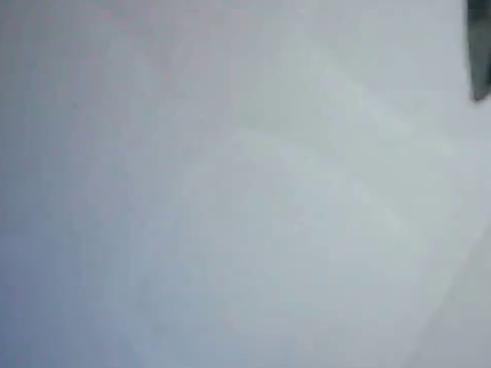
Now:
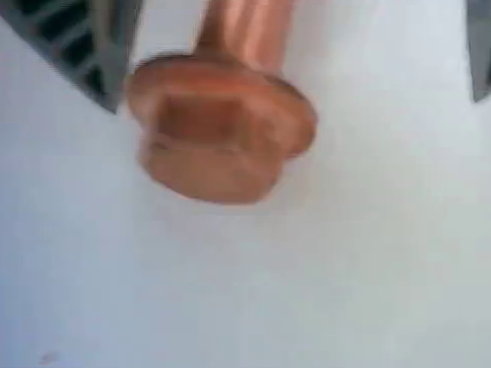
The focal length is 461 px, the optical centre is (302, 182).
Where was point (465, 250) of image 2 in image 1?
out of view
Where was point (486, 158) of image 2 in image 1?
out of view
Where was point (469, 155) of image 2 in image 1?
out of view
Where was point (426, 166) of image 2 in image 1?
out of view
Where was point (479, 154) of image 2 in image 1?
out of view
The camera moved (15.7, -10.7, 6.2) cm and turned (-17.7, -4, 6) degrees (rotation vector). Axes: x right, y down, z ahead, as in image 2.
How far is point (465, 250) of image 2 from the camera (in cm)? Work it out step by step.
Same point in image 1: out of view, so can't triangulate
Estimated depth ≈ 12.7 cm
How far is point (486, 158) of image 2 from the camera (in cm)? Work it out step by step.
Same point in image 1: out of view, so can't triangulate
Estimated depth ≈ 11.7 cm
